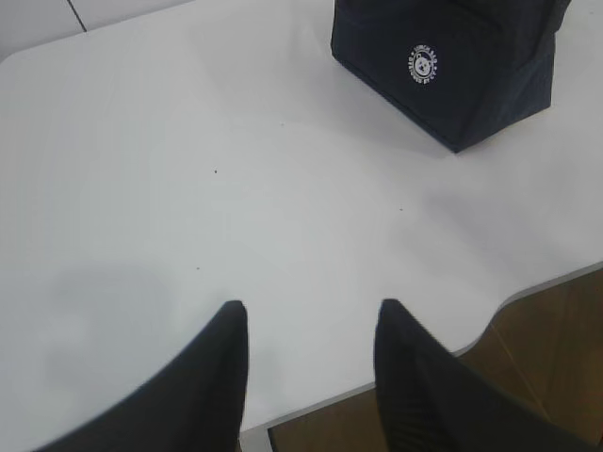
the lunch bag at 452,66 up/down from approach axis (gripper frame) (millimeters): 52 up
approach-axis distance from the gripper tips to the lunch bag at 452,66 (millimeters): 258
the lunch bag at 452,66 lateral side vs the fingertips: right
